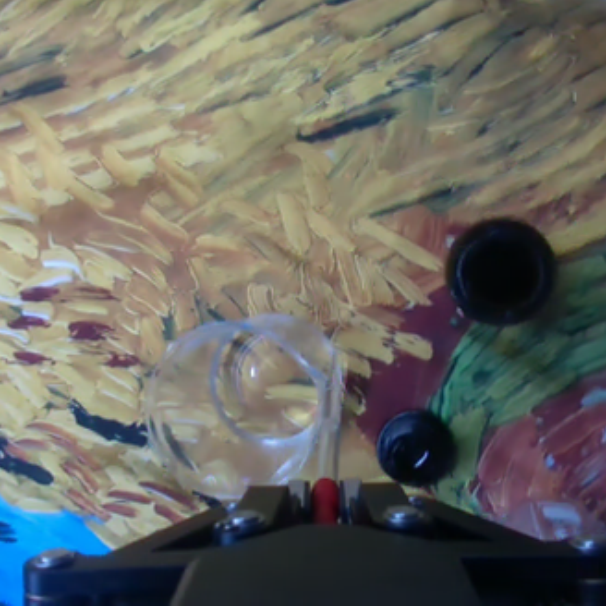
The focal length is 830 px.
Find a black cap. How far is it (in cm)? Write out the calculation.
Pixel: (416, 444)
Edge pixels: (380, 466), (451, 431)
Size in the image = √((451 − 380)² + (466 − 431)²) = 79 px
Physical size ≈ 4.6 cm
Distance = focal length × physical size ÷ size in the image = 830 × 4.6 ÷ 79 = 48.3 cm
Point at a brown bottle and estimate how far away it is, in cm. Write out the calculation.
Pixel: (499, 272)
Edge pixels: (446, 272), (557, 272)
Size in the image = 557 − 446 = 111 px
Physical size ≈ 5.2 cm
Distance = focal length × physical size ÷ size in the image = 830 × 5.2 ÷ 111 = 38.9 cm
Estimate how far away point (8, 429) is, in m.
0.526
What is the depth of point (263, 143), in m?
0.502
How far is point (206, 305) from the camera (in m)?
0.507
